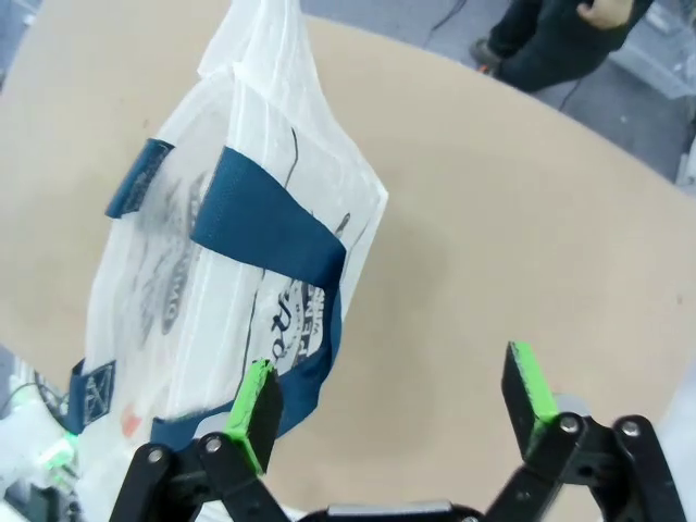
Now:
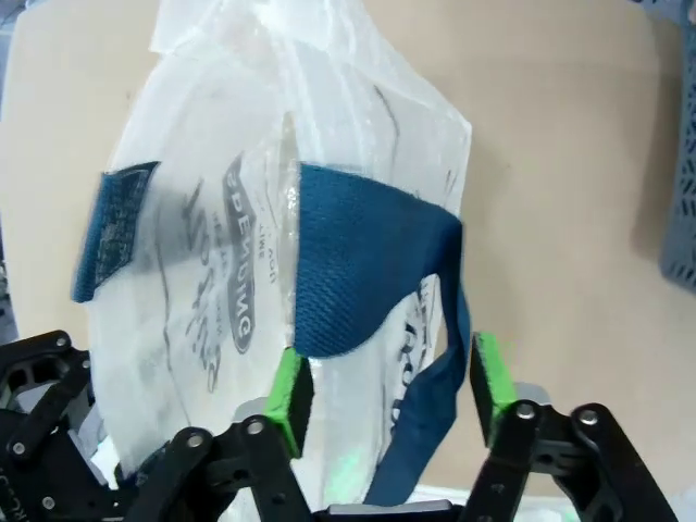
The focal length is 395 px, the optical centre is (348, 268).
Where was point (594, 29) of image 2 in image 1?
[513, 130]
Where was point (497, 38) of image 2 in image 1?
[427, 125]
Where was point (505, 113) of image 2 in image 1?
[419, 187]
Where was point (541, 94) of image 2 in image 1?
[453, 176]
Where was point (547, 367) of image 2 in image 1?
[424, 412]
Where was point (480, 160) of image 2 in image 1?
[390, 221]
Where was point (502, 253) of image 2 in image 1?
[395, 303]
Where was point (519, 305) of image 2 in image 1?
[403, 350]
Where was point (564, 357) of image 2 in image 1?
[441, 406]
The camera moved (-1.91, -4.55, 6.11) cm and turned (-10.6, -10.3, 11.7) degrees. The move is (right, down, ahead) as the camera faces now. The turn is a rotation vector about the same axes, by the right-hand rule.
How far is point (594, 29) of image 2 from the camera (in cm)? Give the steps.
Same point in image 1: (513, 130)
Lens distortion: too large to triangulate
Depth by eye ~ 27.6 cm
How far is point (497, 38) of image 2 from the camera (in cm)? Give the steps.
Same point in image 1: (427, 125)
Lens distortion: too large to triangulate
Depth by eye ~ 30.0 cm
